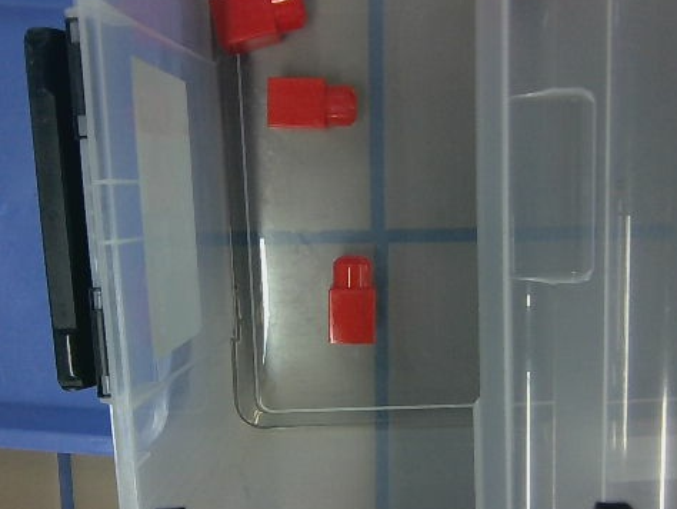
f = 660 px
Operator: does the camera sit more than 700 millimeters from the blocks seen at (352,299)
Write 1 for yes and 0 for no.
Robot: 0
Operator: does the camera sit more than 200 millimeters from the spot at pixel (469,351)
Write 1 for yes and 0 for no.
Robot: 1
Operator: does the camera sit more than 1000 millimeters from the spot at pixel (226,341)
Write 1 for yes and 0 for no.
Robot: 0
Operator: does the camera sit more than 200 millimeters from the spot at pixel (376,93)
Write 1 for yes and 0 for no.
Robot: 1
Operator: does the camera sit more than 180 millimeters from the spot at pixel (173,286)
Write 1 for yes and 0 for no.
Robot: 1
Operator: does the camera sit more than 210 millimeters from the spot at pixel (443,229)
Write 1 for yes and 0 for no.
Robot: 1
